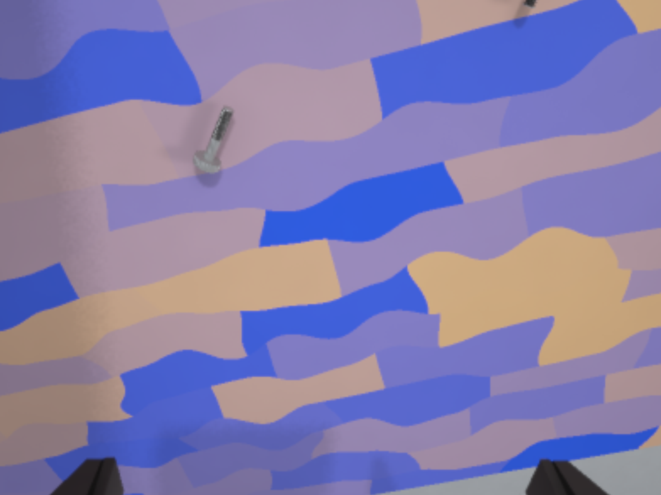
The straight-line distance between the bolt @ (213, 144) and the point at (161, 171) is 1.0 in.
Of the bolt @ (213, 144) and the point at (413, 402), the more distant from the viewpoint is the point at (413, 402).
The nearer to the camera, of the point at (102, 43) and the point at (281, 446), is the point at (102, 43).
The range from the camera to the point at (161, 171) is 7.4 in.
